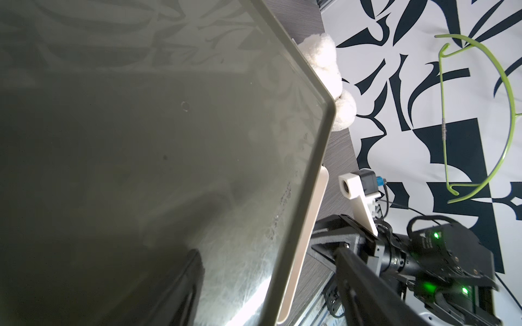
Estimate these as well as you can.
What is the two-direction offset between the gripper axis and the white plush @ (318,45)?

4.2 in right; 4.3 in up

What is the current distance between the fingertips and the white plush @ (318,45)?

15.7 in

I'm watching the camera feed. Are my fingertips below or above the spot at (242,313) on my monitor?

above

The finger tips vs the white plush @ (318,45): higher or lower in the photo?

lower

